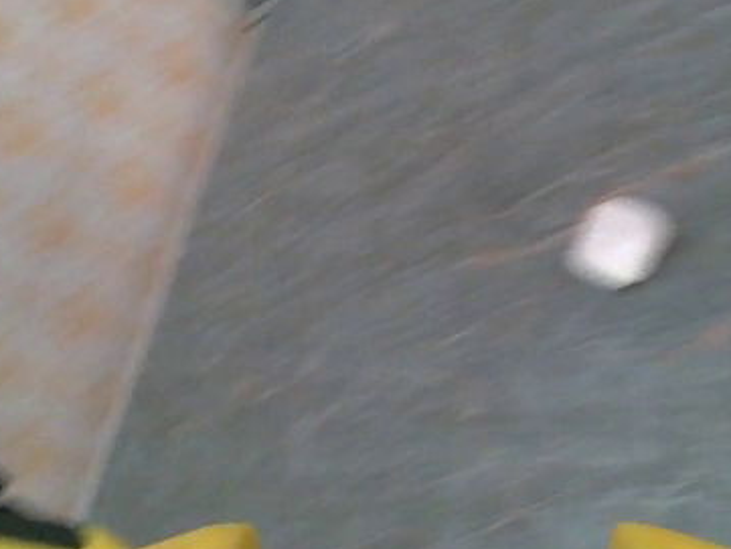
- whats closer to the camera the surface at (148, 106) or the surface at (491, 110)
- The surface at (491, 110).
- the surface at (136, 130) further from lens than the surface at (503, 61)
Reply YES or NO.
- YES.
- For this image, is the surface at (248, 387) less than 40 cm away from the camera? Reply YES or NO.
- NO.
- Between the surface at (248, 387) and the surface at (136, 130), what's the distance? Use cm.
- ~35.0 cm.
